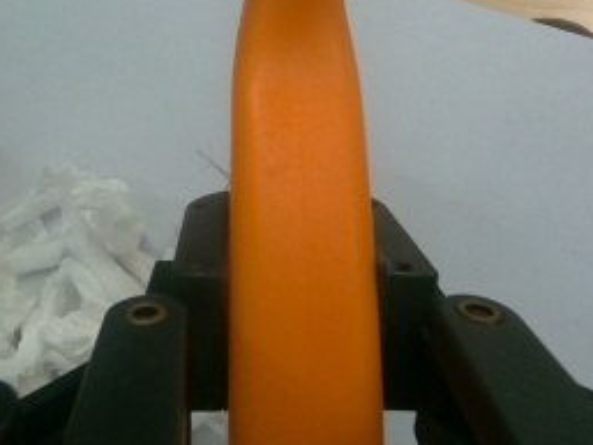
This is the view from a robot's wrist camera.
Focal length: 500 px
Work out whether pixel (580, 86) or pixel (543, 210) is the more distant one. Pixel (580, 86) is the farther one.
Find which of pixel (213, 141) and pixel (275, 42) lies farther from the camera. Pixel (213, 141) is the farther one.
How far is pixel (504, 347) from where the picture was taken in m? That's 0.069 metres.
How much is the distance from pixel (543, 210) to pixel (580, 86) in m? Around 0.086 metres, point to point.
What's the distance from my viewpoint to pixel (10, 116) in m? About 0.261 metres.
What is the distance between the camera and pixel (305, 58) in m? About 0.092 metres.
